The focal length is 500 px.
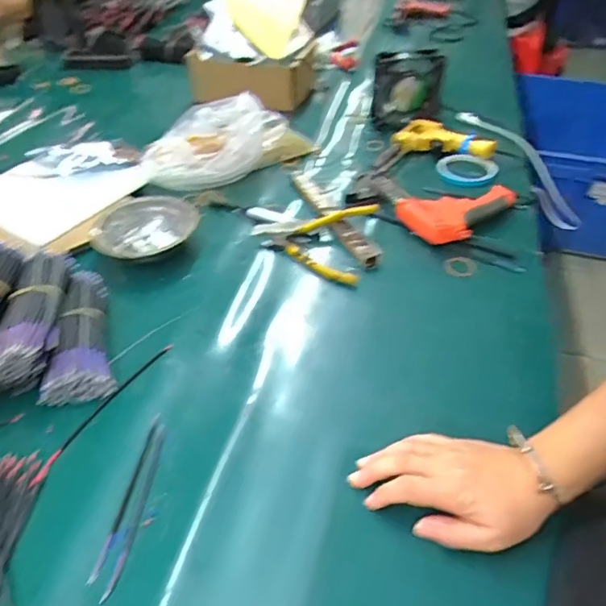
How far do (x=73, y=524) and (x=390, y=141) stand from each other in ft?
2.118

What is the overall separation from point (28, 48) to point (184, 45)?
0.436 m

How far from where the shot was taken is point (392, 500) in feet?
1.281

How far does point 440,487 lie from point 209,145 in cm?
58.1

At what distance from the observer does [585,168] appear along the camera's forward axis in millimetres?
1602

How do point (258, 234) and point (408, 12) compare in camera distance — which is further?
point (408, 12)

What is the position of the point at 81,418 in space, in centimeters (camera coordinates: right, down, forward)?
(-21.1, 11.0, 47.4)

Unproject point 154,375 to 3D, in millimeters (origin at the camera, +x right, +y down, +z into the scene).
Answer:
(-149, 72, 499)

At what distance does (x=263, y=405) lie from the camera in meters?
0.476

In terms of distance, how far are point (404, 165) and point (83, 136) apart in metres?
0.760

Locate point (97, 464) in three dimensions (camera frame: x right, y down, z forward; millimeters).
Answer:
(-181, 142, 437)

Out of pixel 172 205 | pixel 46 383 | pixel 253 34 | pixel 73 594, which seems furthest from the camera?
pixel 253 34

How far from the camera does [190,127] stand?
75.7 centimetres

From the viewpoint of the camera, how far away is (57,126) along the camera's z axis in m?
1.045

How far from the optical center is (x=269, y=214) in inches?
26.73

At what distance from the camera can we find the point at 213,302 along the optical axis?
585mm

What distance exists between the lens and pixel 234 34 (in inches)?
35.27

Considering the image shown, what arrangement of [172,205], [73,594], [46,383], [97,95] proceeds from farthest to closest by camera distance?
1. [97,95]
2. [172,205]
3. [46,383]
4. [73,594]

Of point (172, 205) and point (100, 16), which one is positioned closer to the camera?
point (172, 205)

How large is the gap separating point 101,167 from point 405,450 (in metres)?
0.581

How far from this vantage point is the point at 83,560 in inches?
14.98

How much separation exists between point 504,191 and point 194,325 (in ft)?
1.468

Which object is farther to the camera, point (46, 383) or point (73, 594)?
point (46, 383)
